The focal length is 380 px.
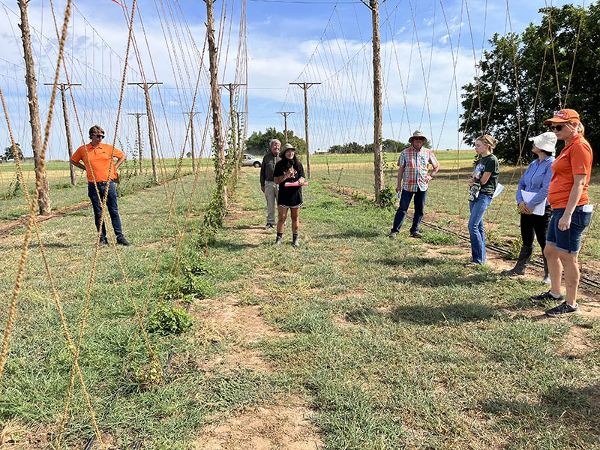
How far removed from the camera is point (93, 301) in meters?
3.46

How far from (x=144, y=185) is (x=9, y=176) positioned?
11690mm

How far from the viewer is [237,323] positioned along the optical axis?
3156 millimetres

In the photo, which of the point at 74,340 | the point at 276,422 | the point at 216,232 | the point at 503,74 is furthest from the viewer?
the point at 503,74

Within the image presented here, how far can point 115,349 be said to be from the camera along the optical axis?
8.67ft

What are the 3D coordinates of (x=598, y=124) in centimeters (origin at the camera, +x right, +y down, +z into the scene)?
(1333, -451, 1708)

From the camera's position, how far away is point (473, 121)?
22.2 metres

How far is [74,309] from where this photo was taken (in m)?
3.24

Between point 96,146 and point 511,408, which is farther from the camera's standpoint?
point 96,146

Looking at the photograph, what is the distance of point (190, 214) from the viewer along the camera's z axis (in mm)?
8719

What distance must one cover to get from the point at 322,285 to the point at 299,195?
71.7 inches

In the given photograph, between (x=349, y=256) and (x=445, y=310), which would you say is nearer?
(x=445, y=310)

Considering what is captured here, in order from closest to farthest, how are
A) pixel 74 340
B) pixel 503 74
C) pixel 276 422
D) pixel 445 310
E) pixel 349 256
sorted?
pixel 276 422 < pixel 74 340 < pixel 445 310 < pixel 349 256 < pixel 503 74

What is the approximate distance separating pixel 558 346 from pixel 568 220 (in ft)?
2.97

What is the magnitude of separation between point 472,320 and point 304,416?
1715 millimetres

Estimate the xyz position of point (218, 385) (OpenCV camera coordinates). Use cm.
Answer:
(-49, 96, 230)

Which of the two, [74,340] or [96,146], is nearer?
[74,340]

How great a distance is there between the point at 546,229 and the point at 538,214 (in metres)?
0.20

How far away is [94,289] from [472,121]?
2318cm

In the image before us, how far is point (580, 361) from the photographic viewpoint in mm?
2422

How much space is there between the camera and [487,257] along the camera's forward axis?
16.1 feet

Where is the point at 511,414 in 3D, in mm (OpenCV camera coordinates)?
(1109, 991, 1999)

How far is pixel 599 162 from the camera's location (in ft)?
59.5
